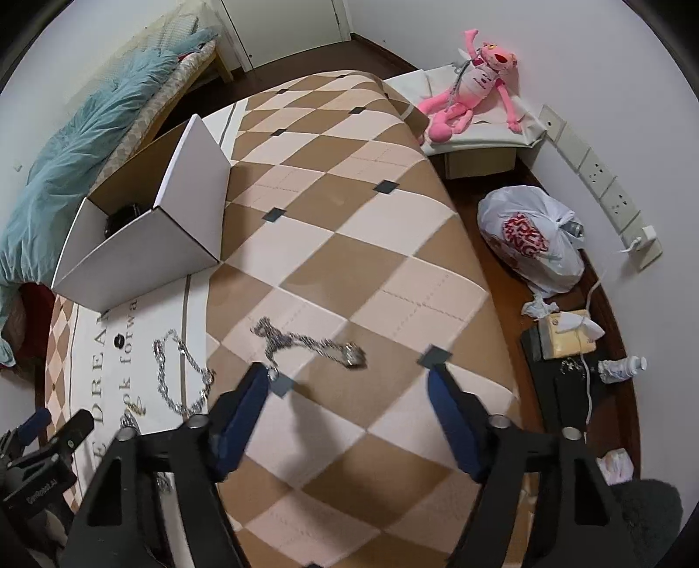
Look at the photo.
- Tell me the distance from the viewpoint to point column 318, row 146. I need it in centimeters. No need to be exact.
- 21 cm
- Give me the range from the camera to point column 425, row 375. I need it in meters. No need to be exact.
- 0.13 m
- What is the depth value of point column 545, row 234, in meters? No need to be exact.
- 0.41 m
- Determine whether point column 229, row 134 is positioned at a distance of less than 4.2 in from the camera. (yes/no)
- No
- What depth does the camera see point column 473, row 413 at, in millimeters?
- 77 mm
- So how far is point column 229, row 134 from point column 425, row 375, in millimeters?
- 326 mm
